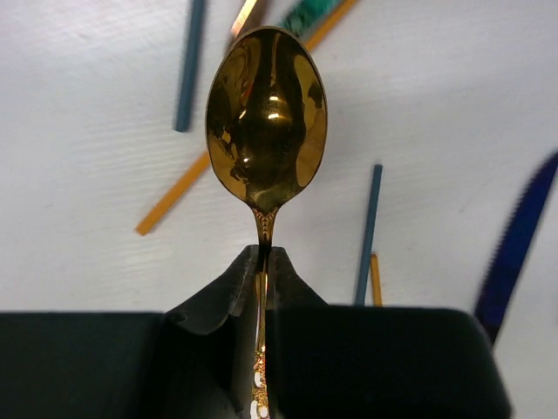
> What distance separates the gold spoon seen at 266,131 from the camera?
Options: 11.8 inches | 7.3 inches | 2.8 inches | 4.6 inches
4.6 inches
> Work out how far the surface at 430,258 is from the camera's viewpoint.
Options: 3.3 inches | 12.4 inches | 5.2 inches | 8.0 inches
8.0 inches
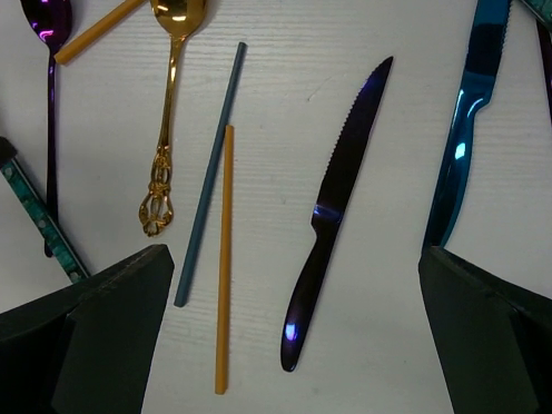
> What distance separates the dark purple knife seen at 338,190 from the camera?
Options: 11.0 inches | 19.8 inches
11.0 inches
> Work out how far the blue knife seen at 470,118 is from the camera's viewpoint.
Options: 10.1 inches | 5.7 inches
10.1 inches
